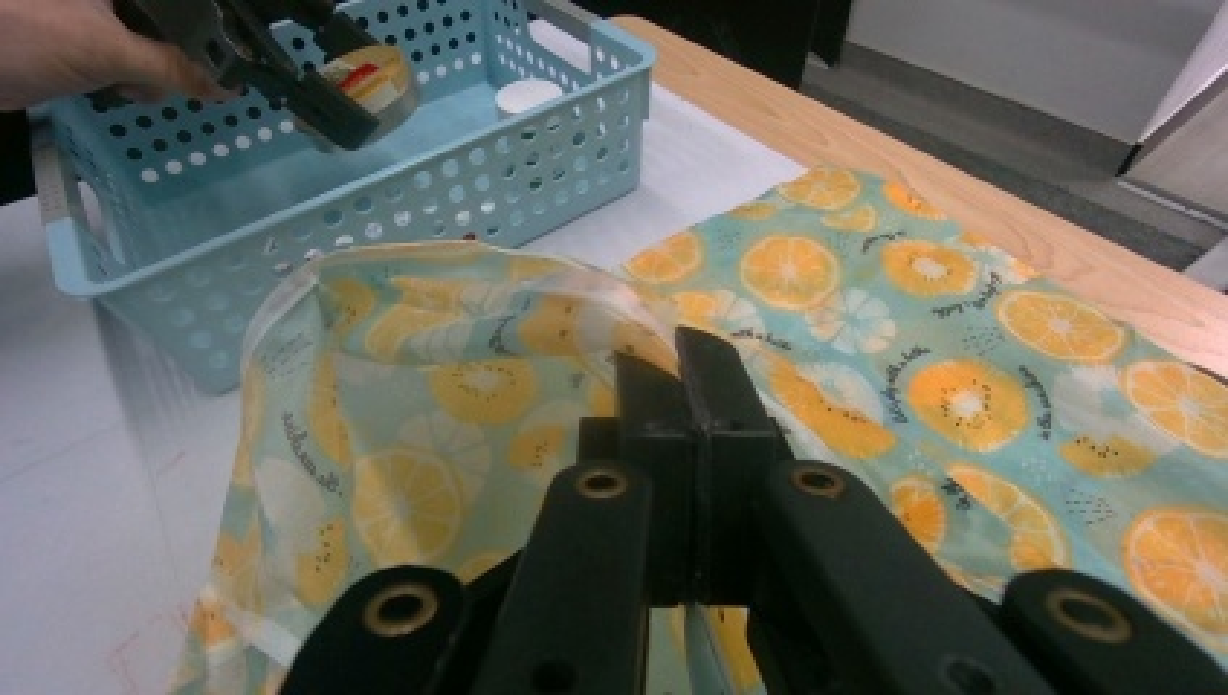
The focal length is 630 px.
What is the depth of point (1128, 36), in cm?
121.7
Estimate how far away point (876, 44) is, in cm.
163.1
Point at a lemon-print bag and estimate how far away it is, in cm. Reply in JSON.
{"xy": [1029, 430], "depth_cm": 26.1}
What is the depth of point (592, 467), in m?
0.074
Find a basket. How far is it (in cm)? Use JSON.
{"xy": [227, 201], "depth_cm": 41.0}
